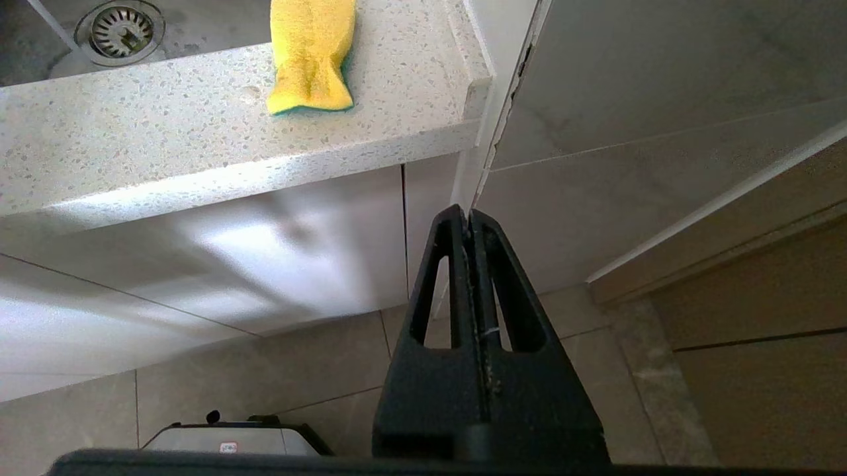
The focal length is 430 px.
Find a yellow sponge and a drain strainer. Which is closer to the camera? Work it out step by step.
Yellow sponge: pixel (313, 24), depth ≈ 30.5 cm
Drain strainer: pixel (119, 34), depth ≈ 63.0 cm
Depths: 30.5 < 63.0
Answer: yellow sponge
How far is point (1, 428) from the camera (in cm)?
107.6
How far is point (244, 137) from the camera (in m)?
0.301
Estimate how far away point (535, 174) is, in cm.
39.9
